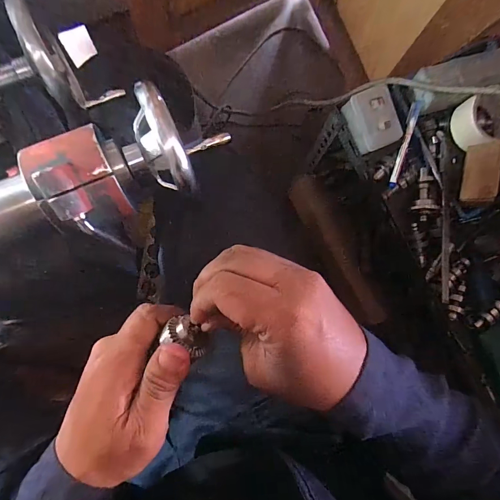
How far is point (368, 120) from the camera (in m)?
0.509
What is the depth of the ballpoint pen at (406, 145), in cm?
54.0
